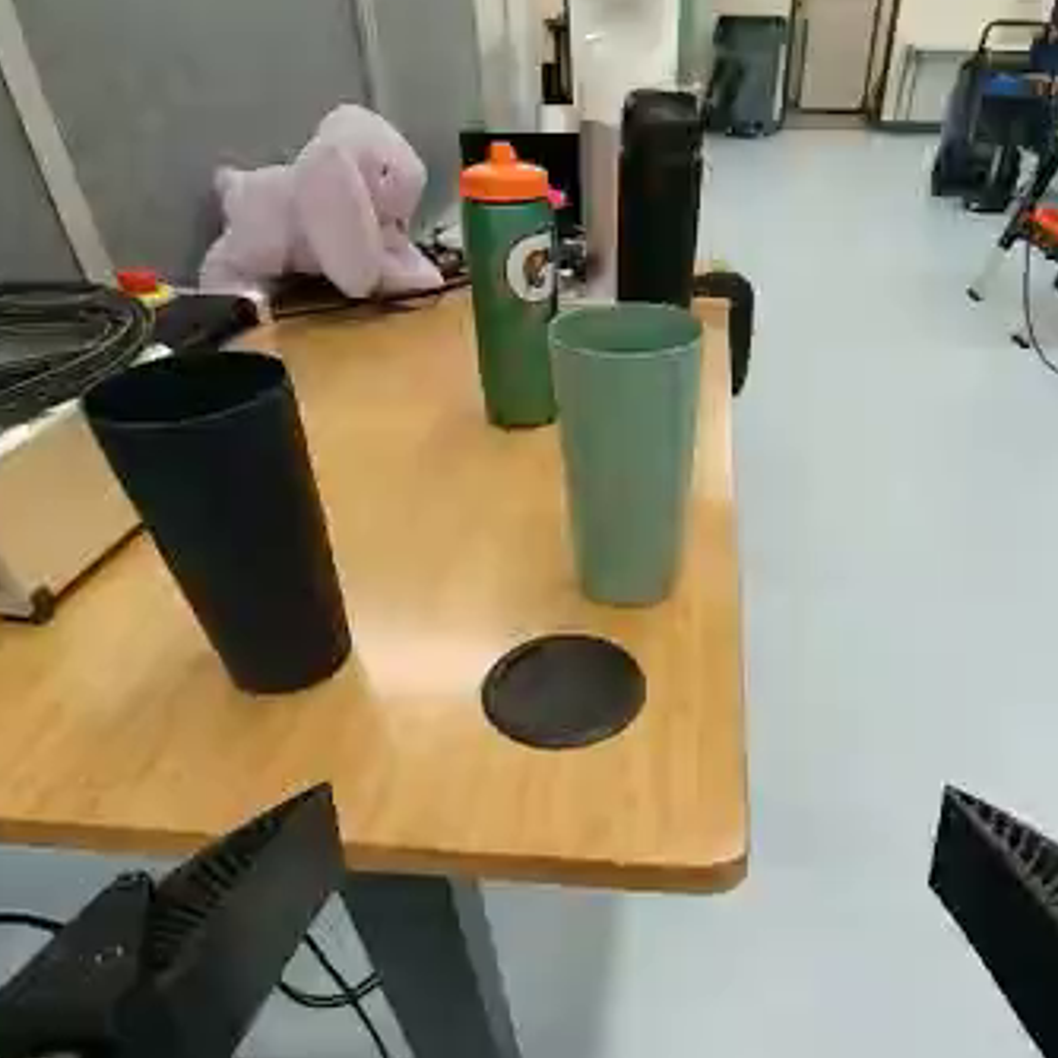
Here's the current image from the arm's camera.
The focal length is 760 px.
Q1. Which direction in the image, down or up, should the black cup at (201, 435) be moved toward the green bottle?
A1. up

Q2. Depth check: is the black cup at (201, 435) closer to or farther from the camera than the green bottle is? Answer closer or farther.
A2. closer

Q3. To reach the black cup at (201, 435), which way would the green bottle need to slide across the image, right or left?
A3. left

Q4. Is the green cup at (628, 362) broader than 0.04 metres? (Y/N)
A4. Y

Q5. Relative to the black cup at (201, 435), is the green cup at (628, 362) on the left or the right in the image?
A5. right

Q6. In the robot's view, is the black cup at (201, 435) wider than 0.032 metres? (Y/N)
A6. Y

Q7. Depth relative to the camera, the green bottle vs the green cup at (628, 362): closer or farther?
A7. farther

